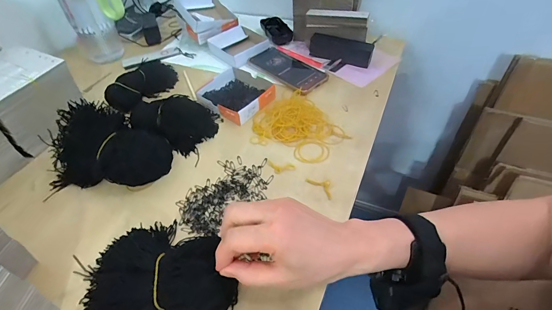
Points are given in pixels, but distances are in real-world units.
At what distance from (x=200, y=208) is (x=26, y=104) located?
0.317m

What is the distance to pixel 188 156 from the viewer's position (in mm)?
487

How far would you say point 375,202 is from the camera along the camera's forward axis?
3.950ft

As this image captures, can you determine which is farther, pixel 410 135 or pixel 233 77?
pixel 410 135

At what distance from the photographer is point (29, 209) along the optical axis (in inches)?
17.05

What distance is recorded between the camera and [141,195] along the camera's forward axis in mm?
434

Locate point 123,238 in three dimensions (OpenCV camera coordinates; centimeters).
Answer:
(-17.9, 9.8, 35.7)

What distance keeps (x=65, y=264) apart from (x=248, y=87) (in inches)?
16.21

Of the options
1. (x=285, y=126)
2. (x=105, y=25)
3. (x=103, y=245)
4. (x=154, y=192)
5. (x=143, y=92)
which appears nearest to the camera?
(x=103, y=245)

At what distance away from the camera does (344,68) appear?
630 millimetres

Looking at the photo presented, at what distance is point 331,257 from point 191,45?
637 millimetres

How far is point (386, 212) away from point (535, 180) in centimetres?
60.7

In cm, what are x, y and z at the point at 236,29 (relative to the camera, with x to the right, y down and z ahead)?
(-9.4, -30.0, 73.0)

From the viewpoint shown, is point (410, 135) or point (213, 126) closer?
point (213, 126)

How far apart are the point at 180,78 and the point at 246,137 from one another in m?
0.245

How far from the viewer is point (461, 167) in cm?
79.6

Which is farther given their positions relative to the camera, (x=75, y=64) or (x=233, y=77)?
(x=75, y=64)

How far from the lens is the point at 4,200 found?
0.438 meters

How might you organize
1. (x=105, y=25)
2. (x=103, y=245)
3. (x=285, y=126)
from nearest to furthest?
1. (x=103, y=245)
2. (x=285, y=126)
3. (x=105, y=25)

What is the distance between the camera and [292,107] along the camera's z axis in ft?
1.745

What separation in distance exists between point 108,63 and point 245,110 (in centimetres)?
43.5

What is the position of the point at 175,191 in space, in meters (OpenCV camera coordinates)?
(-0.145, 0.053, 0.438)

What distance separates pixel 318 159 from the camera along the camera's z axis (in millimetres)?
463
